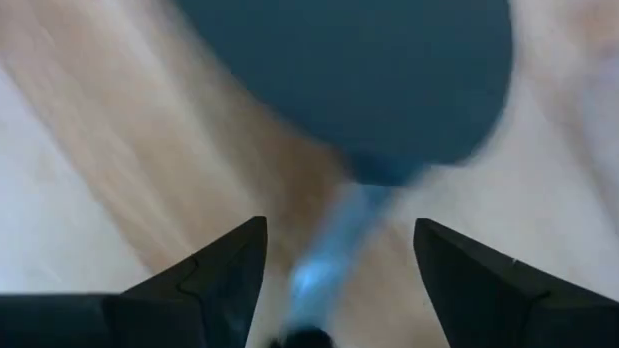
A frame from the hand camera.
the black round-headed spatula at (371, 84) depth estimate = 10.9 cm
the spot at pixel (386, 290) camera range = 11.5 cm
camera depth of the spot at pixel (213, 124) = 11.0 cm
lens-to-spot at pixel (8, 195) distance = 10.6 cm
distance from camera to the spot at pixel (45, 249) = 10.7 cm
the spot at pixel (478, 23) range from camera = 11.3 cm
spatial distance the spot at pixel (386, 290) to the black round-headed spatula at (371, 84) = 7.2 cm
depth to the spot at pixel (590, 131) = 11.9 cm
